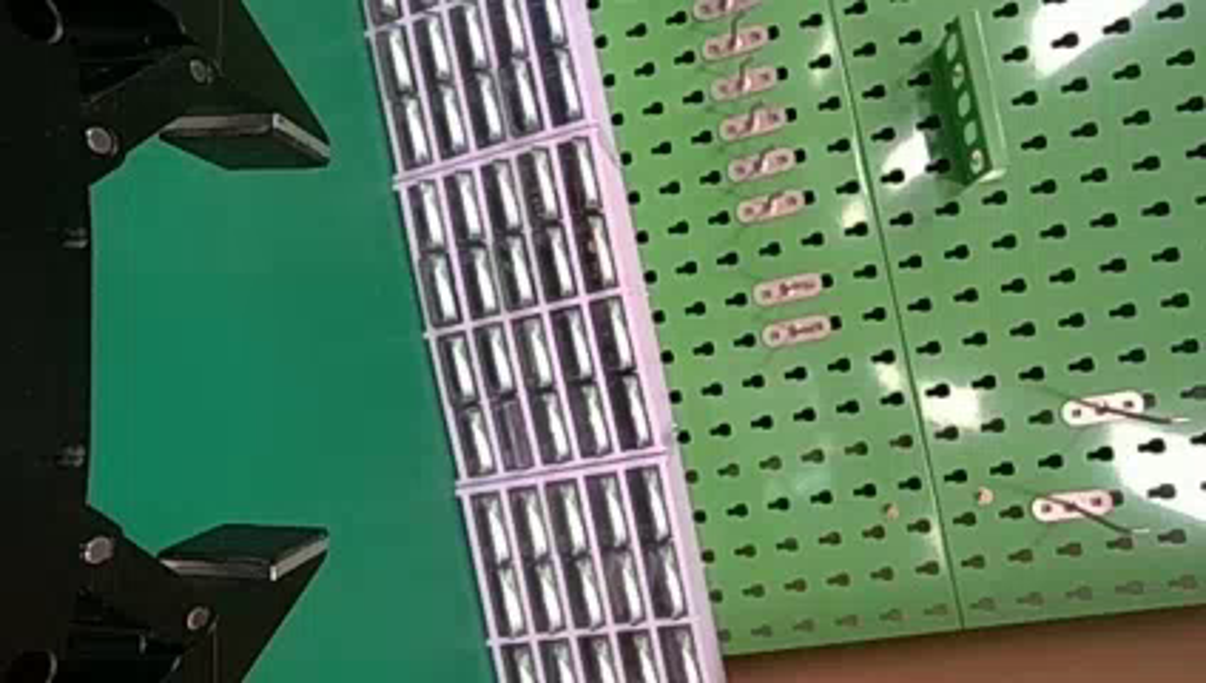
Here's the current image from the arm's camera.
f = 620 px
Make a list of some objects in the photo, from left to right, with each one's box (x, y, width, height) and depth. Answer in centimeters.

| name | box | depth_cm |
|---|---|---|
| silver metal part | [384, 28, 31, 72] | 64.4 |
| silver metal part | [401, 97, 31, 71] | 64.6 |
| silver metal part | [410, 182, 37, 68] | 64.2 |
| silver metal part | [418, 17, 37, 66] | 63.8 |
| silver metal part | [421, 253, 40, 74] | 64.1 |
| silver metal part | [438, 336, 40, 68] | 64.3 |
| silver metal part | [449, 171, 37, 71] | 63.4 |
| silver metal part | [461, 407, 37, 68] | 64.5 |
| silver metal part | [464, 248, 37, 71] | 63.5 |
| silver metal part | [478, 324, 37, 72] | 63.7 |
| silver metal part | [489, 162, 34, 69] | 62.6 |
| silver metal part | [518, 319, 37, 71] | 62.9 |
| silver metal part | [523, 148, 37, 74] | 61.8 |
| silver metal part | [532, 393, 40, 71] | 63.0 |
| silver metal part | [555, 310, 39, 71] | 62.1 |
| silver metal part | [555, 48, 28, 74] | 61.2 |
| silver metal part | [572, 137, 31, 76] | 60.8 |
| silver metal part | [583, 216, 34, 74] | 61.3 |
| green perforated board | [592, 0, 614, 652] | 70.1 |
| green bracket | [936, 11, 71, 174] | 63.1 |

